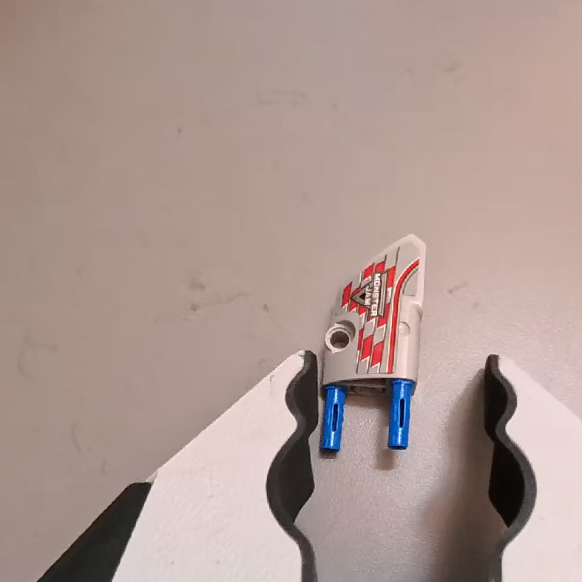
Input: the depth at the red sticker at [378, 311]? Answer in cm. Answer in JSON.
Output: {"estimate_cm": 14.7}
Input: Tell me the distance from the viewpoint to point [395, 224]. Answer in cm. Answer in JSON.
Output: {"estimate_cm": 17.2}
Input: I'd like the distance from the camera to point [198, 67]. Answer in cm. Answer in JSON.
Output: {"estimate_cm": 20.6}
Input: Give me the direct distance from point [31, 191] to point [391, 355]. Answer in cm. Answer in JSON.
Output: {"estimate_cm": 11.4}
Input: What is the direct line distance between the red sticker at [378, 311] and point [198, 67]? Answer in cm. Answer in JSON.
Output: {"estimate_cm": 10.2}
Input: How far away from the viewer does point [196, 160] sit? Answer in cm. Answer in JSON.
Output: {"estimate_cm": 19.1}
